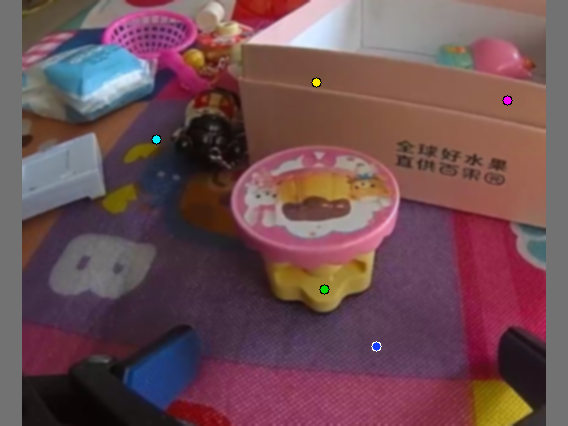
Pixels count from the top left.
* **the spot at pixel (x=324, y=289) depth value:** 15.4 cm
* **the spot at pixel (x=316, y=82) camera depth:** 19.3 cm
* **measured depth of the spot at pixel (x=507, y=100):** 16.2 cm
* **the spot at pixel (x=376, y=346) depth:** 15.4 cm
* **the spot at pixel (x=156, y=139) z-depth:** 27.8 cm
